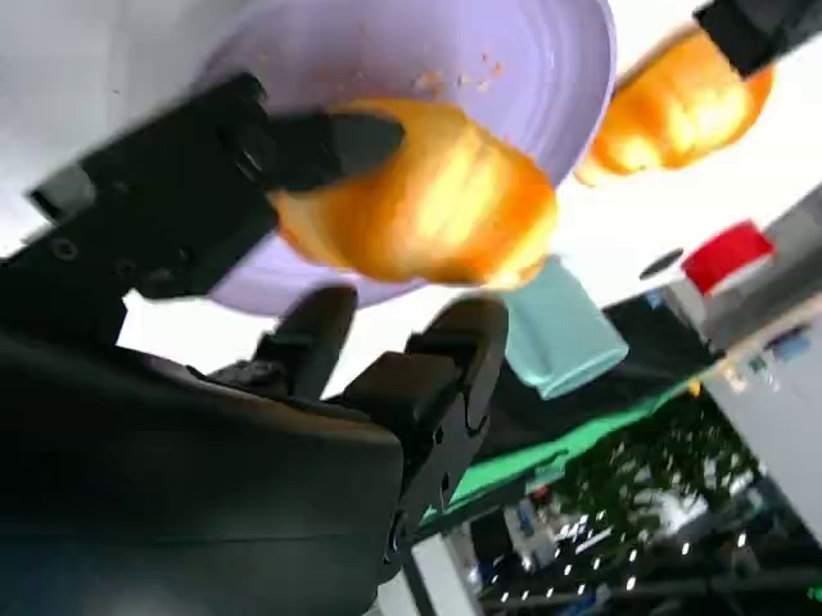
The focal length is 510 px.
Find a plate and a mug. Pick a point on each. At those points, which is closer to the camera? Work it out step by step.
Plate: pixel (514, 50), depth ≈ 19.4 cm
Mug: pixel (558, 339), depth ≈ 38.7 cm
Compare the depths: 19.4 < 38.7
Closer: plate
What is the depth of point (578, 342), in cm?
38.3
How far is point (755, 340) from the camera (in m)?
1.687
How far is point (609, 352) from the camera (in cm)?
38.2
